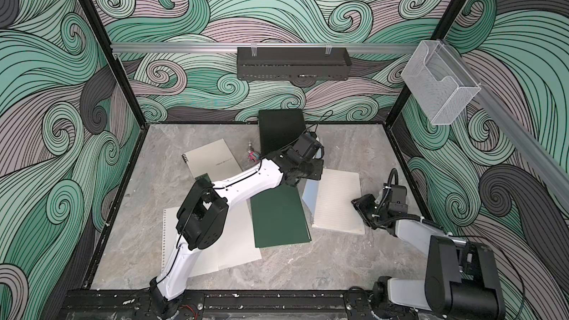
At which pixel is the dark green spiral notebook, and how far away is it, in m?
(279, 217), 0.931 m
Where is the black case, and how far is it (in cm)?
(277, 126), 116.6 cm
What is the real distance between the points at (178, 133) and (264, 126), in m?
0.40
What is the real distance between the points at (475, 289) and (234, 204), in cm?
43.9
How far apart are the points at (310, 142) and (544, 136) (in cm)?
54.0
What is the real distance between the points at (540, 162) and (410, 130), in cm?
54.7
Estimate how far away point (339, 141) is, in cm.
117.4
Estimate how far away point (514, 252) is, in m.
0.68
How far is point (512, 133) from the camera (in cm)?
65.5
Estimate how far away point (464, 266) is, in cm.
47.3
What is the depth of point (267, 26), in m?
0.93
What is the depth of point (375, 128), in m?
1.22
